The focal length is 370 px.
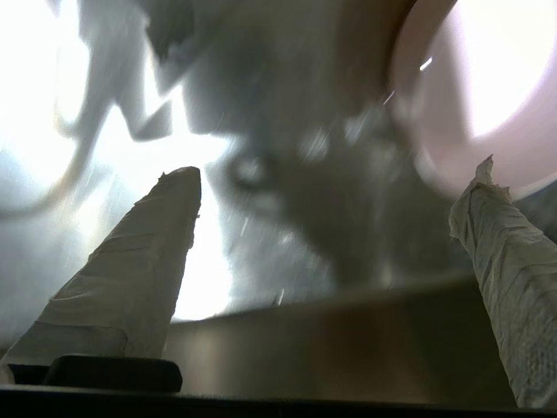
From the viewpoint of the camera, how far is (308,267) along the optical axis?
248 mm

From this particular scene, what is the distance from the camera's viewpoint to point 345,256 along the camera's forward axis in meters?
0.248

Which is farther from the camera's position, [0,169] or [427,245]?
[427,245]

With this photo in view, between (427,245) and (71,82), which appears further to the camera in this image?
(427,245)

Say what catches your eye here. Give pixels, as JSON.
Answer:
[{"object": "pink bowl", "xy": [514, 87]}]

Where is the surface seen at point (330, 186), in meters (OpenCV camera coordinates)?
(0.031, -0.014, 0.222)

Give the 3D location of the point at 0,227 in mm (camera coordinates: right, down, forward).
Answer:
(-135, 9, 187)

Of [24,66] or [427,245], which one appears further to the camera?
[427,245]

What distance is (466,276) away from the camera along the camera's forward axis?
0.921 ft

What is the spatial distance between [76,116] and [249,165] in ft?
0.280

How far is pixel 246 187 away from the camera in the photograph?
21.2 cm

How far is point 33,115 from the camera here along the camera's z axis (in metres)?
0.171

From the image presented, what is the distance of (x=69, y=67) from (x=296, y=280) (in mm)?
174

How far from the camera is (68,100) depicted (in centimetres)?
16.7

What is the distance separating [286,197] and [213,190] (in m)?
0.042

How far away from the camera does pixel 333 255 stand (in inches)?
9.66

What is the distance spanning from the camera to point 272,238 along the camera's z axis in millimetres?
230

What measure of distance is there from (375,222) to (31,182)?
0.190 metres
